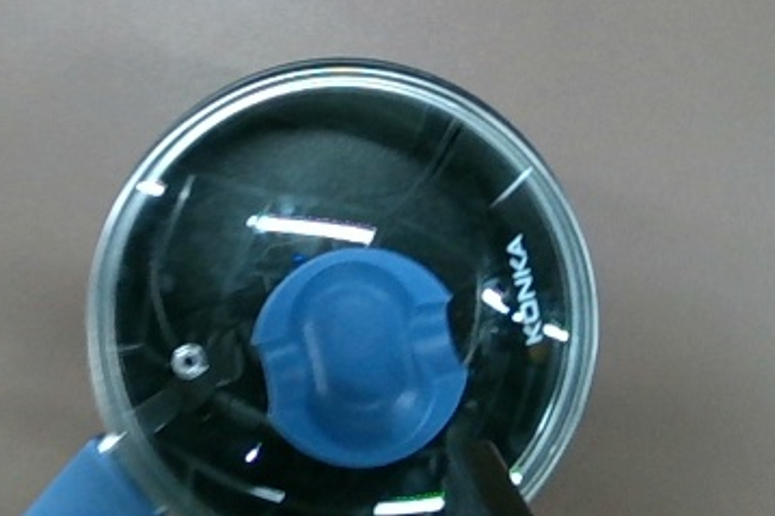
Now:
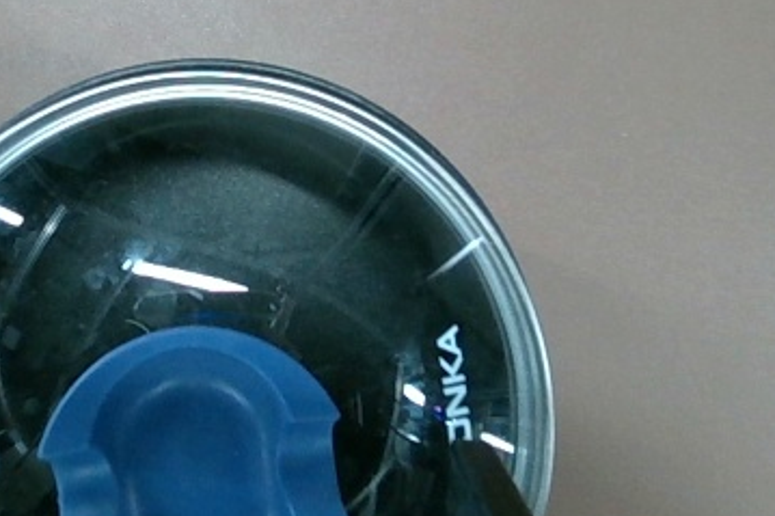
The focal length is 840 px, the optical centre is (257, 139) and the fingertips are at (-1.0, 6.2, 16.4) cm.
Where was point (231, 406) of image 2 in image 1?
[378, 297]
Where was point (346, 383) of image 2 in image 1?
[449, 279]
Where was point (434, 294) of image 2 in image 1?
[498, 217]
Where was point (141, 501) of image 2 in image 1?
[322, 366]
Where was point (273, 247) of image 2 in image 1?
[371, 192]
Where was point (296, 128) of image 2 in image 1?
[381, 101]
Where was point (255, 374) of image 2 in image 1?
[391, 275]
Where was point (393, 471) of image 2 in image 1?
[483, 344]
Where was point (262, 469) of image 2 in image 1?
[401, 337]
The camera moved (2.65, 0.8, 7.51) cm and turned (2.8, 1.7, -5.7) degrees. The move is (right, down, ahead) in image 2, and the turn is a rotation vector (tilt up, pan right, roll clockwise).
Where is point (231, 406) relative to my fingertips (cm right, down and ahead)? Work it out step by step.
Match in image 1: (378, 297)
Lens distortion: small
Without the rotation = (378, 297) rotated by (-2.8, -1.7, 5.7) degrees = (335, 349)
Disparity in x = 335 - 231 = 104 px
Pixels from centre = 335 - 257 = 78 px
Depth = (focal length × move right - pixels from centre × move ahead) / disparity = (840 × 2.65 - 78 × 7.51) / 104 = (2226 - 585.78) / 104 = 1640.22 / 104 = 15.8 cm
Right of the camera = (x - centre x) × depth / focal length = (231 - 257) × 15.8 / 840 = -0.5 cm
Down from the camera = (y - centre y) × depth / focal length = (406 - 139) × 15.8 / 840 = 5.0 cm
From the fingertips = (right, down, depth) - fingertips = (-0.5, 5.0, 15.8) - (-1.0, 6.2, 16.4) = (0.5, -1.2, -0.6) cm
Would closing now pinch that exact spot? maybe
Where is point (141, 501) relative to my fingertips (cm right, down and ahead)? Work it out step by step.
Match in image 1: (322, 366)
Lens distortion: small
Without the rotation = (322, 366) rotated by (-2.8, -1.7, 5.7) degrees = (273, 414)
Disparity in x = 273 - 141 = 132 px
Pixels from centre = 273 - 257 = 16 px
Depth = (focal length × move right - pixels from centre × move ahead) / disparity = (840 × 2.65 - 16 × 7.51) / 132 = (2226 - 120.16) / 132 = 2105.84 / 132 = 16.0 cm
Right of the camera = (x - centre x) × depth / focal length = (141 - 257) × 16.0 / 840 = -2.2 cm
Down from the camera = (y - centre y) × depth / focal length = (501 - 139) × 16.0 / 840 = 6.9 cm
From the fingertips = (right, down, depth) - fingertips = (-2.2, 6.9, 16.0) - (-1.0, 6.2, 16.4) = (-1.2, 0.7, -0.4) cm
Would closing now pinch that exact spot? yes
